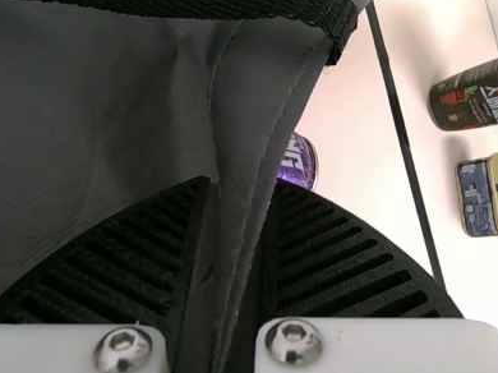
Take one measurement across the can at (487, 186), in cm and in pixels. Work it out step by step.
Real size ≈ 8.7 cm
Opposite edges: (483, 159), (494, 235)
Apparent size = √((494 - 483)² + (235 - 159)²) = 77 px
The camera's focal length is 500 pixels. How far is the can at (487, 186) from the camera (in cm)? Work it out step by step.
Distance = focal length × real size / apparent size = 500 × 8.7 / 77 = 56.5 cm
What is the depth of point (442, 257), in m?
0.553
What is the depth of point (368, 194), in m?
0.496
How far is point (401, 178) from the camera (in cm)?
53.5
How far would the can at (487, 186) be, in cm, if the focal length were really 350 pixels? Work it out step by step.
Distance = focal length × real size / apparent size = 350 × 8.7 / 77 = 39.5 cm
